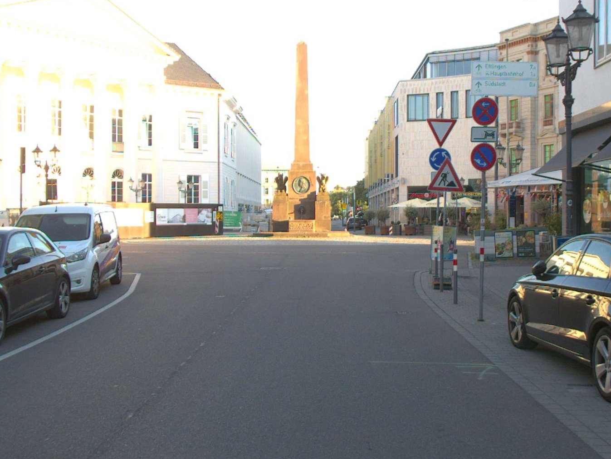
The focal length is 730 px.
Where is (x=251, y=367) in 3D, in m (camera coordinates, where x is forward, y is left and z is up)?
(7.62, 0.55, -1.36)

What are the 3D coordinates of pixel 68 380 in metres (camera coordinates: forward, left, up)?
(7.12, 2.27, -1.37)

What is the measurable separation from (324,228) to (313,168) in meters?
3.70

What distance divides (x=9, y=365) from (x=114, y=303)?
5.46 meters

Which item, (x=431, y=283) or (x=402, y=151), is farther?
(x=402, y=151)

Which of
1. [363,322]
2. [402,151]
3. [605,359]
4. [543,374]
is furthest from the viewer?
[402,151]

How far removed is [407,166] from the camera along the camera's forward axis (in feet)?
234

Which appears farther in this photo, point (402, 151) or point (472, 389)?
point (402, 151)

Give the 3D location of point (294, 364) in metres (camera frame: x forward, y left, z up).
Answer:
(7.80, 0.12, -1.36)

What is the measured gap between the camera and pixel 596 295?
22.1 feet

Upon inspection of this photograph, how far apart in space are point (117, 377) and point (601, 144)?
14.6 m

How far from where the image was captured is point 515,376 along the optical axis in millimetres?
7205

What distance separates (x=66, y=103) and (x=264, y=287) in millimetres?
45587

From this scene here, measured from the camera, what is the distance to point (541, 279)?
8093mm

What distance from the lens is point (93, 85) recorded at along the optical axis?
5925 centimetres

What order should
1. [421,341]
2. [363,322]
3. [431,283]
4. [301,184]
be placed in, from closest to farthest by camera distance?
[421,341] < [363,322] < [431,283] < [301,184]

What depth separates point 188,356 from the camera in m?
8.33

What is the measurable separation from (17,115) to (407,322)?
52997 mm

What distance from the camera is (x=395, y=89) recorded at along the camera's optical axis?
74.6 metres

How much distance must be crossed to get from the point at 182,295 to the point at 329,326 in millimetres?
4921

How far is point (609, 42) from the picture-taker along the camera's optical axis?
18684mm

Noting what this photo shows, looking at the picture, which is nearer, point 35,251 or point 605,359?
point 605,359

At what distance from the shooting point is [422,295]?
14.6m
